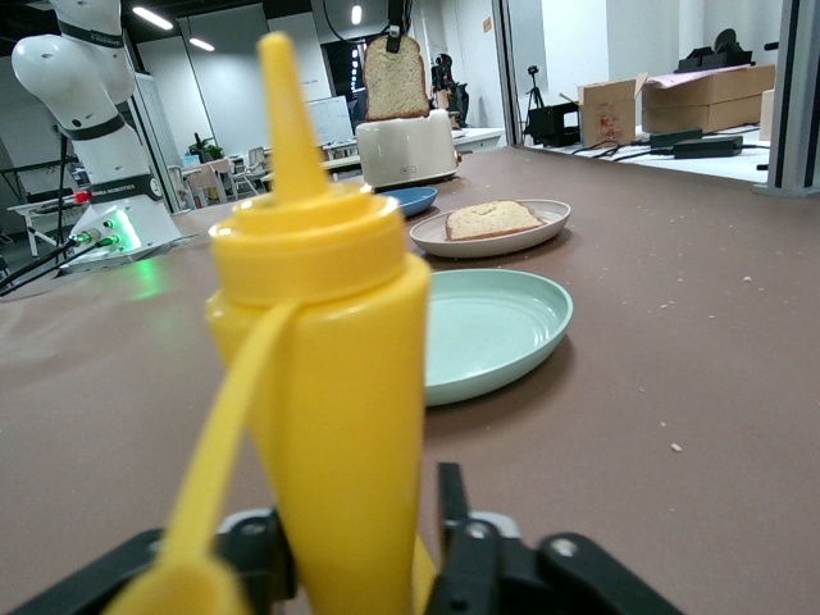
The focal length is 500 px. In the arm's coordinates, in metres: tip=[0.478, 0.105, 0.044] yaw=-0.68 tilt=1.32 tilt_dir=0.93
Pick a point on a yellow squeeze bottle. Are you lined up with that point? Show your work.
Yellow squeeze bottle: at (314, 246)
Spot straight below the gripper: (409, 596)
Offset right in the image ~ 0.013 m (as if seen from straight overhead; perspective puts the point's pixel left of the landing spot)
Offset up in the image ~ -0.055 m (as if seen from straight overhead; perspective puts the point's pixel above the landing spot)
Image right, in the arm's axes = (cos(yaw), sin(yaw)) = (cos(-0.68), sin(-0.68)) = (0.778, -0.629)
Image up, in the arm's axes = (-sin(yaw), cos(yaw)) = (0.629, 0.778)
Move = offset right * image right + offset up * image up = 0.013 * (0.778, -0.629) + (-0.055) * (0.629, 0.778) = (-0.024, -0.051) m
Goal = tip + move = (0.478, 0.105) + (-0.024, -0.051) = (0.454, 0.054) m
Distance to move = sqrt((-0.024)**2 + (-0.051)**2) = 0.056 m
Lined up (within 0.02 m)? 0.056 >= 0.02, so no
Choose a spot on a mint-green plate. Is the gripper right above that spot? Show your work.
Mint-green plate: at (496, 320)
Spot straight below the gripper: (409, 596)
Offset right in the image ~ 0.070 m
Offset up in the image ~ 0.219 m
Image right, in the arm's axes = (cos(yaw), sin(yaw)) = (cos(-0.68), sin(-0.68)) = (0.778, -0.629)
Image up, in the arm's axes = (-sin(yaw), cos(yaw)) = (0.629, 0.778)
Move = offset right * image right + offset up * image up = 0.070 * (0.778, -0.629) + 0.219 * (0.629, 0.778) = (0.192, 0.126) m
Goal = tip + move = (0.478, 0.105) + (0.192, 0.126) = (0.670, 0.231) m
Distance to move = sqrt(0.192**2 + 0.126**2) = 0.230 m
Lined up (within 0.02 m)? 0.230 >= 0.02, so no
